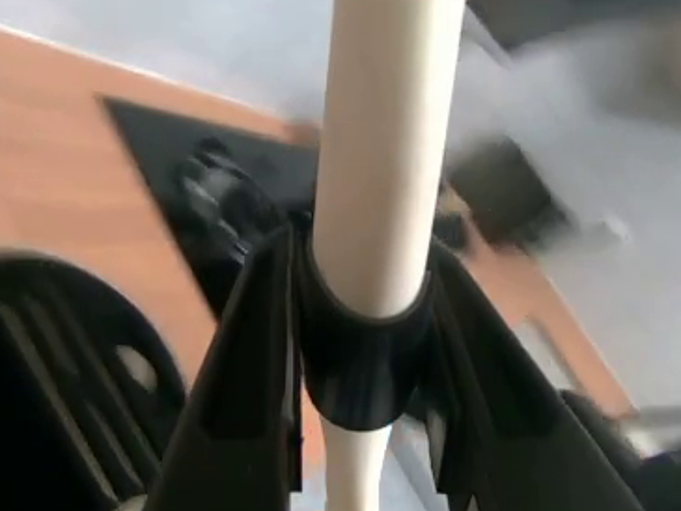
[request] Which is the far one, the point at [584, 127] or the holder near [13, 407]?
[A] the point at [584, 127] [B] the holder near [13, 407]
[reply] A
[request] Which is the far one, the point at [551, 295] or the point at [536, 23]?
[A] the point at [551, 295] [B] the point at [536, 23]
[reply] A
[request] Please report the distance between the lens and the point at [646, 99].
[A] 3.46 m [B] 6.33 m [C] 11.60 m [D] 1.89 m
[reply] D
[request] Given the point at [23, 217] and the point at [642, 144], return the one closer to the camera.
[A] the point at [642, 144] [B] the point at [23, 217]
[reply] B
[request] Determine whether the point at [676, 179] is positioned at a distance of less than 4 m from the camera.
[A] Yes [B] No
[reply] A
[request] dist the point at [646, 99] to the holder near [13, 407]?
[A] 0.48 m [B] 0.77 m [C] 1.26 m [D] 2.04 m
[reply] D
